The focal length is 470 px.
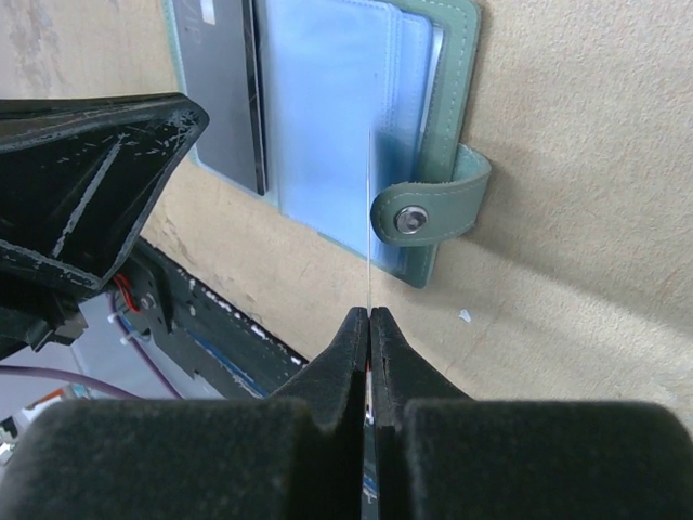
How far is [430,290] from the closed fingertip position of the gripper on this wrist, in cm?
5.0

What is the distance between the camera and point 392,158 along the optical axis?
163 mm

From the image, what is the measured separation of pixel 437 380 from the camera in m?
0.086

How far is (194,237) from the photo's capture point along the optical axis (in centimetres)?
32.4

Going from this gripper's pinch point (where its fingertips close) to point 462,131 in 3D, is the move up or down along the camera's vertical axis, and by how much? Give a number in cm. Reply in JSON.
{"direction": "up", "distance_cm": 5.9}

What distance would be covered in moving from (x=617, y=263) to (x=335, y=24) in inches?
4.55

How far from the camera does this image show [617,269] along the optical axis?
0.440 ft

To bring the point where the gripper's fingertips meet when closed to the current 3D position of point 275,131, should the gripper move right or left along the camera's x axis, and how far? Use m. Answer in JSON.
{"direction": "left", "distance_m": 0.036}

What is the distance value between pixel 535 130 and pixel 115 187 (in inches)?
6.02

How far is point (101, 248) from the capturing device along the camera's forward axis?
0.188 meters

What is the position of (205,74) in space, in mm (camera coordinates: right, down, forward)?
(-62, -82, 212)

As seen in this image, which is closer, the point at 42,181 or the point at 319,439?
the point at 319,439

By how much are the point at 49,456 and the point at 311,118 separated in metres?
0.162

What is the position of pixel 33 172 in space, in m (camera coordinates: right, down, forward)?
(-0.106, -0.029, 0.164)

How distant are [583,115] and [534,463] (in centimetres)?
11.8

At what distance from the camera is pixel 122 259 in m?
0.190

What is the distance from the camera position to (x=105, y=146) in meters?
0.176

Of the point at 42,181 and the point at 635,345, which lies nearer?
the point at 635,345

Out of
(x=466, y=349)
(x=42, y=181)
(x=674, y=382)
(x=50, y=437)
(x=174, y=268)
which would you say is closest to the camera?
(x=50, y=437)

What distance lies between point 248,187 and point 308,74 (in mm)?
73

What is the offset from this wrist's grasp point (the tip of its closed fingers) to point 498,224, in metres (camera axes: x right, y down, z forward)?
(0.044, -0.030, 0.007)

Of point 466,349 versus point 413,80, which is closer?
point 413,80

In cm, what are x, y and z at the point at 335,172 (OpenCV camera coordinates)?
(-0.4, -3.4, 18.5)

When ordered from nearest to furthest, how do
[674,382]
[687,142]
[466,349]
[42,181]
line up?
[687,142]
[674,382]
[42,181]
[466,349]

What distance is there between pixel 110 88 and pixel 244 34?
170 mm

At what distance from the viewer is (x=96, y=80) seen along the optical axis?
0.319 meters

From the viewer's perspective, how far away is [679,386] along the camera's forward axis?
13.6cm
